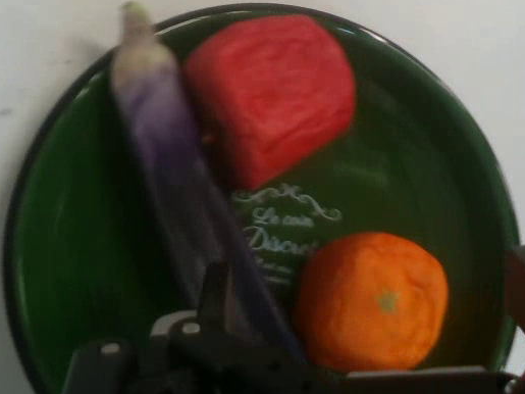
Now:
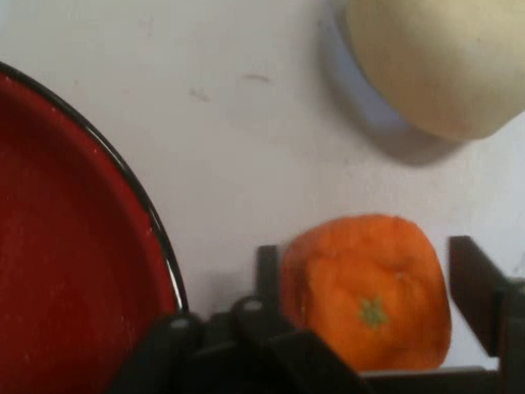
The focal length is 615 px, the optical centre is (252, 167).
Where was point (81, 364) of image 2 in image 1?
out of view
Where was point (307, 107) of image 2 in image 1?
out of view
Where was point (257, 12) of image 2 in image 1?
out of view
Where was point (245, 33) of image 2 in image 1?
out of view
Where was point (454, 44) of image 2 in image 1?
out of view
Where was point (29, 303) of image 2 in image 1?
out of view
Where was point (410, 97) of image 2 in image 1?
out of view
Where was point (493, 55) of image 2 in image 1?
out of view
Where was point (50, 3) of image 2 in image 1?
out of view
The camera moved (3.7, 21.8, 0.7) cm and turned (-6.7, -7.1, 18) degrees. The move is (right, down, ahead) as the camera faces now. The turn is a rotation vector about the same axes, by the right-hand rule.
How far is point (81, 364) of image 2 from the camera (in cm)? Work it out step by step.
Same point in image 1: out of view, so can't triangulate
Estimated depth ≈ 22.6 cm
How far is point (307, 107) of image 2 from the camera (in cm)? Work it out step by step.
Same point in image 1: out of view, so can't triangulate
Estimated depth ≈ 24.8 cm
